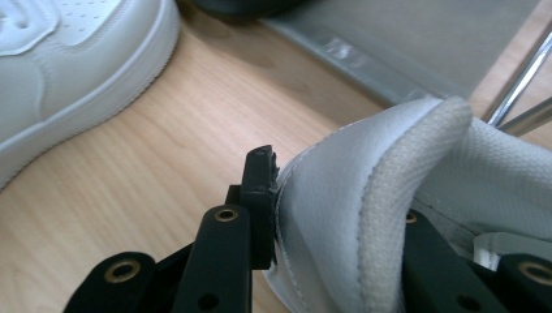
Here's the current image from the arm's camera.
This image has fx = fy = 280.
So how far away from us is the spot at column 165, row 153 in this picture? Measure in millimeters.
204
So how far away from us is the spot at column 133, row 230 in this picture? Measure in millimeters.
185
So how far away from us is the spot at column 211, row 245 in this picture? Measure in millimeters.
63
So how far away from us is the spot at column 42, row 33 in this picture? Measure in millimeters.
161
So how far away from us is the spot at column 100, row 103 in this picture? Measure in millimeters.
200
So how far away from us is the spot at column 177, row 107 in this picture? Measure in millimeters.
217
